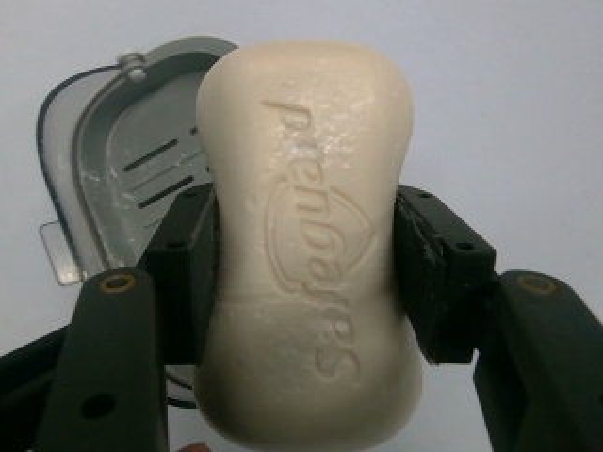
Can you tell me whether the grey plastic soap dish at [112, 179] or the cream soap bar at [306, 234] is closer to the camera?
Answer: cream soap bar
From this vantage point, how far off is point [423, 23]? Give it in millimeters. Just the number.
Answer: 211
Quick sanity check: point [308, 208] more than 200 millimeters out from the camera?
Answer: no
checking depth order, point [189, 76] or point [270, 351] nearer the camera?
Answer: point [270, 351]
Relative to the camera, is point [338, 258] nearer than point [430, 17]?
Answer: yes
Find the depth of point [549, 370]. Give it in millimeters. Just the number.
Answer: 54
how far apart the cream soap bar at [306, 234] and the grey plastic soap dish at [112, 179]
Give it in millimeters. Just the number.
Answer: 110
